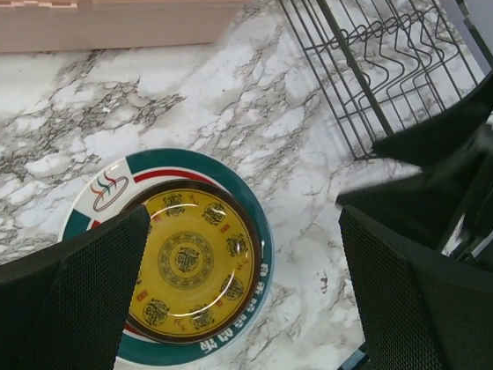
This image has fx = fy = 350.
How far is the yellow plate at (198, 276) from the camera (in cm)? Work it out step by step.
Actual size ≈ 14.8 cm
Edge pixels: (193, 341), (195, 181)
Size in pixels = sqrt((195 - 193)^2 + (341 - 181)^2) = 160 px
Distance from the camera = focal length * actual size / size in pixels = 350 * 14.8 / 160 = 32.4 cm
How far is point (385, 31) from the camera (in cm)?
58.1
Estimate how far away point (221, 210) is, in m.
0.362
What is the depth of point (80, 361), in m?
0.094
